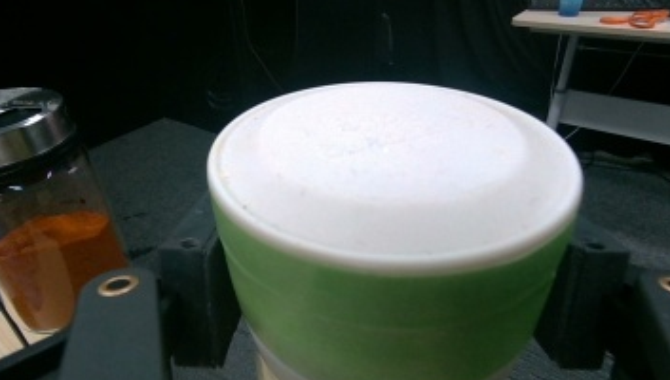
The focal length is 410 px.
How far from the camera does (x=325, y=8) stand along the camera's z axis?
160.7 centimetres

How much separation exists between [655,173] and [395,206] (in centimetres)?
245.5

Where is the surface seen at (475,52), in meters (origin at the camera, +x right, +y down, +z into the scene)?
(0.640, -0.628, 1.856)

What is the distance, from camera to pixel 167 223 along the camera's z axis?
30.1cm

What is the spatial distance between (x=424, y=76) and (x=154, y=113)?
1.235m

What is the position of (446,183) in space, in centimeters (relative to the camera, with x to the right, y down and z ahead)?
(1.8, -0.1, 6.5)

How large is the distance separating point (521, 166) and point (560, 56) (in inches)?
78.25

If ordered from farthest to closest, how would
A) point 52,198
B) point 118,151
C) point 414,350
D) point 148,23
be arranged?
point 148,23, point 118,151, point 52,198, point 414,350

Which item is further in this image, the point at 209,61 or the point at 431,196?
the point at 209,61

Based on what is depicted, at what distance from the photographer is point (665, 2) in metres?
1.353

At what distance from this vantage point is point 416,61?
193.1cm

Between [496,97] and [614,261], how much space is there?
204.1 centimetres

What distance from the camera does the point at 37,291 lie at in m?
0.213

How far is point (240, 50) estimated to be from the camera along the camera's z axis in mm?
1599

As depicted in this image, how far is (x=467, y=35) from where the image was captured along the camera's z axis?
1.833m

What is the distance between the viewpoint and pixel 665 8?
50.98 inches

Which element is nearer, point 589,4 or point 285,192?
point 285,192
